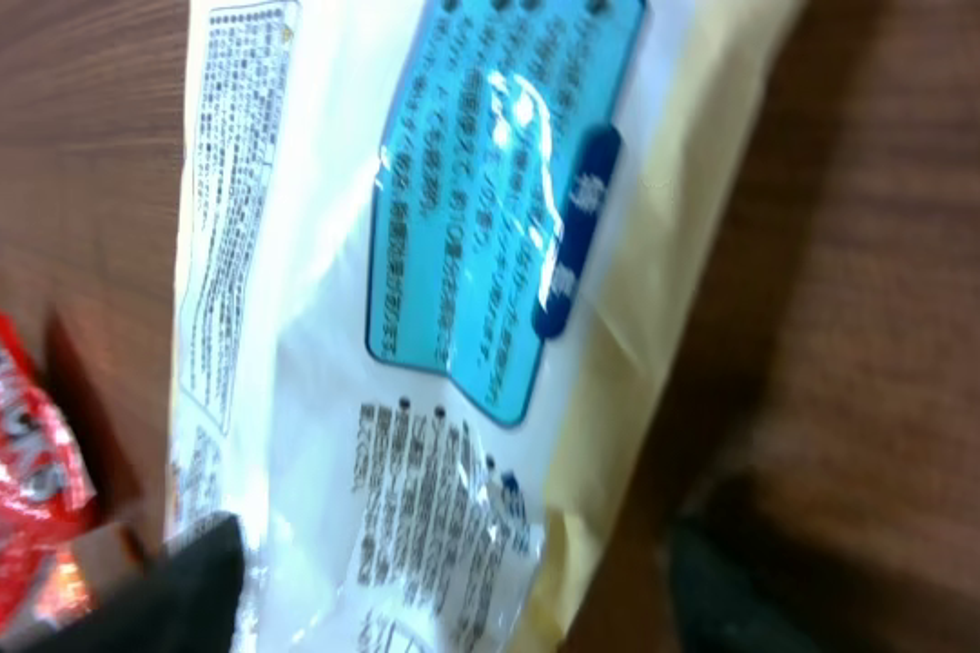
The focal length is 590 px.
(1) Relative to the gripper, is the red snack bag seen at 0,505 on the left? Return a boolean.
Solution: true
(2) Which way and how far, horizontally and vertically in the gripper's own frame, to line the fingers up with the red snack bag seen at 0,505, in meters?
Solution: Shift 0.217m to the left and 0.121m down.
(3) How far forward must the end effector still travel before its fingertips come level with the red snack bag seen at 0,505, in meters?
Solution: Roughly 0.143m ahead of the tips.
